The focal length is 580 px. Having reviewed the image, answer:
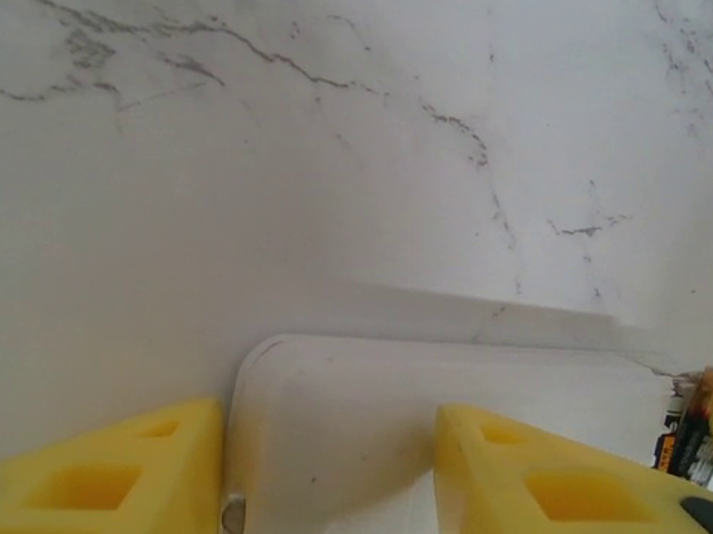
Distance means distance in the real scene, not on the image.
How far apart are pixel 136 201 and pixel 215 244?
0.013 m

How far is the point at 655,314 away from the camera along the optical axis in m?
0.153

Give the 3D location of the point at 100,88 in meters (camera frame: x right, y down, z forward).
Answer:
(-0.034, -0.024, 0.074)

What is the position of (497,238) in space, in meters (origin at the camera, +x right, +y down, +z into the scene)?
(0.028, -0.006, 0.118)

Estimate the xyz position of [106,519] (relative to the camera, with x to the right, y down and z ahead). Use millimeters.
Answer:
(-25, 26, 58)

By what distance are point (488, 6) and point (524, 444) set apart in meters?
0.075

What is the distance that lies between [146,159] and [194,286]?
2.0 cm

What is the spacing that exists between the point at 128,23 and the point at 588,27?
0.298 ft

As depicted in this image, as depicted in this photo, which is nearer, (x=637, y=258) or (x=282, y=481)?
(x=282, y=481)

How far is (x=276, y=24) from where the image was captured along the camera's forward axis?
0.085 m

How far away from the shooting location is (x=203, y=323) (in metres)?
0.089

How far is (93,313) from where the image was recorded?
8.0 cm

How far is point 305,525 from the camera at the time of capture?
0.087m

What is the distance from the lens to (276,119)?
3.47 inches

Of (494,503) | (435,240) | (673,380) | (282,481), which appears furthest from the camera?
(673,380)

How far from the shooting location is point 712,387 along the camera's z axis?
0.143 meters

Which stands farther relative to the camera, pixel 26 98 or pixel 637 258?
pixel 637 258

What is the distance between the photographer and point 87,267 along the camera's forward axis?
0.078 metres

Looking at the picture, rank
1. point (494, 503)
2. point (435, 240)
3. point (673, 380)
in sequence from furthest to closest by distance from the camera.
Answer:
point (673, 380), point (435, 240), point (494, 503)

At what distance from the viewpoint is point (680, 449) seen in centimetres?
14.2

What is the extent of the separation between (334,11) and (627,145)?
0.079 m

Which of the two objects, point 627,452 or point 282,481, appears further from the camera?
point 627,452

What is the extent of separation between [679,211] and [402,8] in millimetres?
95
